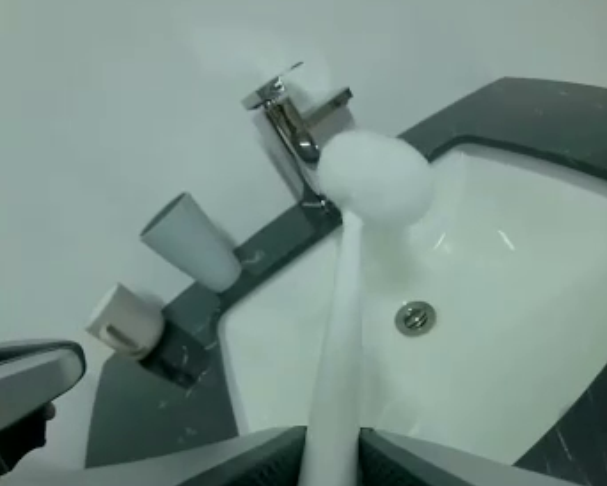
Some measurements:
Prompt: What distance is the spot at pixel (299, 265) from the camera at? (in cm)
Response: 39.6 centimeters

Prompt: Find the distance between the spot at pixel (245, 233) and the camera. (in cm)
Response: 49.7 centimeters

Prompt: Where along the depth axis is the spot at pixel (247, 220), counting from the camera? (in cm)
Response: 49.0 centimeters

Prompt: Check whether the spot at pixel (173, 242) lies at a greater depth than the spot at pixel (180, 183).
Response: No

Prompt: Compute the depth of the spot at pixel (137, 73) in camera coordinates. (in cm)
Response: 33.7 centimeters

